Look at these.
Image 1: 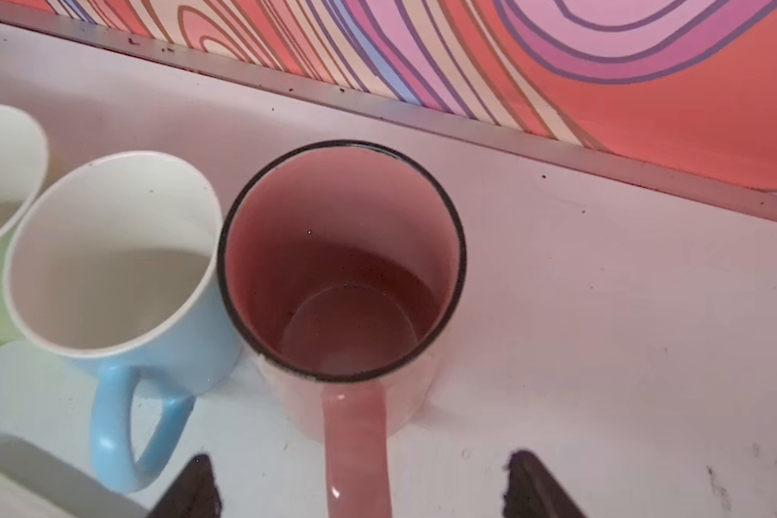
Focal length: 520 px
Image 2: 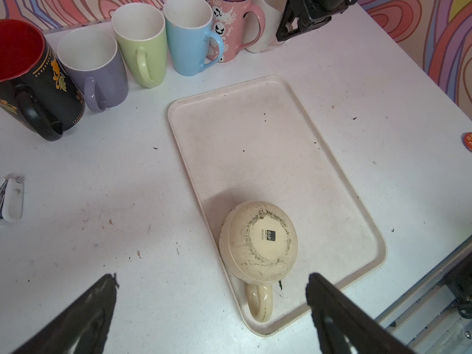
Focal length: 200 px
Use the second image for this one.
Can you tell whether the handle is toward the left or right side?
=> Left.
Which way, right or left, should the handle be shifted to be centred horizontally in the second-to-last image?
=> Right.
